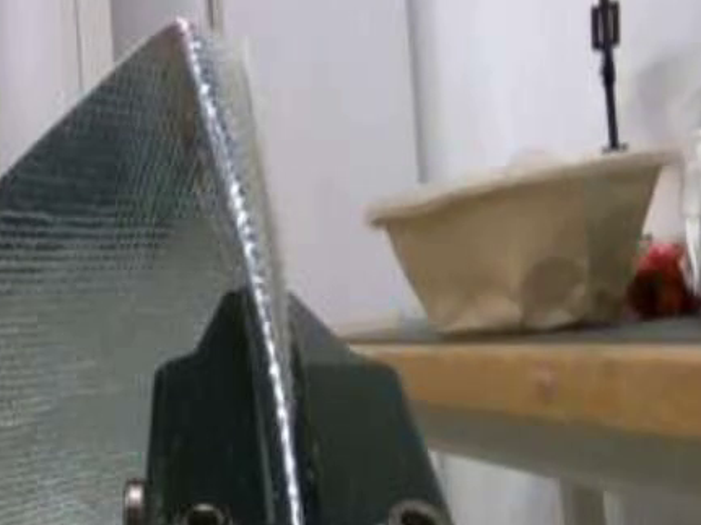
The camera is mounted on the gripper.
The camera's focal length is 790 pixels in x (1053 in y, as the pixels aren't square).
Between point (347,407) and point (116,314), the one more in the foreground is point (347,407).
In the comparison between point (498,41) and point (77,425), the closer to the camera is point (77,425).
The depth of point (677,316) is 48.3 centimetres.
The distance from the camera to point (370,49) is 160.6 centimetres.
The image puts point (295,91) at a depth of 151.9 centimetres.
The distance of point (677,316) from point (498,41) is about 102.9 centimetres.
